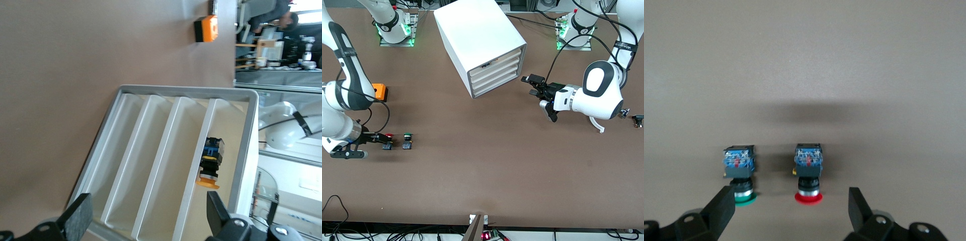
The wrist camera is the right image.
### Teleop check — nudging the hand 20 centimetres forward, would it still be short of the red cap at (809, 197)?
No.

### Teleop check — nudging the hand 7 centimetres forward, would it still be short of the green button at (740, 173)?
Yes.

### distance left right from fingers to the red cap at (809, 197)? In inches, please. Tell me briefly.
Measured left/right from the fingertips, the red cap at (809, 197) sits 0.6 inches right.

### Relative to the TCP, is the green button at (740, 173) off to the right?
No.

